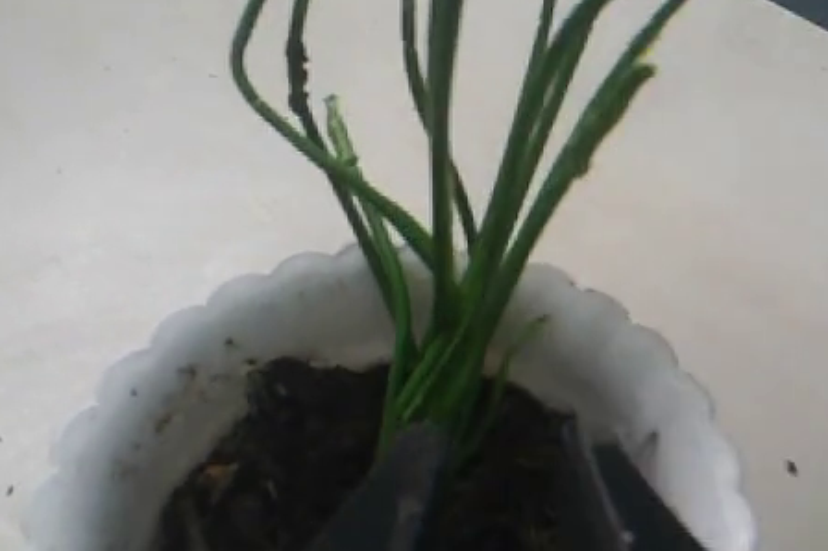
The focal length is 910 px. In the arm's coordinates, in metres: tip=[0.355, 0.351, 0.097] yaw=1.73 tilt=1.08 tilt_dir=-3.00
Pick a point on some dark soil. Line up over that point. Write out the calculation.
Dark soil: at (265, 492)
Where the gripper would land: below the picture
Gap right in the picture ≈ -0.043 m
Gap up in the picture ≈ 0.026 m
Picture right, in the arm's axes = (cos(yaw), sin(yaw)) = (cos(1.73), sin(1.73)) = (-0.159, 0.987)
Picture up, in the arm's axes = (-sin(yaw), cos(yaw)) = (-0.987, -0.159)
Move = gap right · picture right + gap up · picture up = -0.043 · (-0.159, 0.987) + 0.026 · (-0.987, -0.159) = (-0.019, -0.047) m
Target = tip + move = (0.355, 0.351) + (-0.019, -0.047) = (0.336, 0.304) m
Distance to move = √((-0.019)² + (-0.047)²) = 0.051 m
Lined up to begin with (within 0.02 m)? 0.051 ≥ 0.02, so no
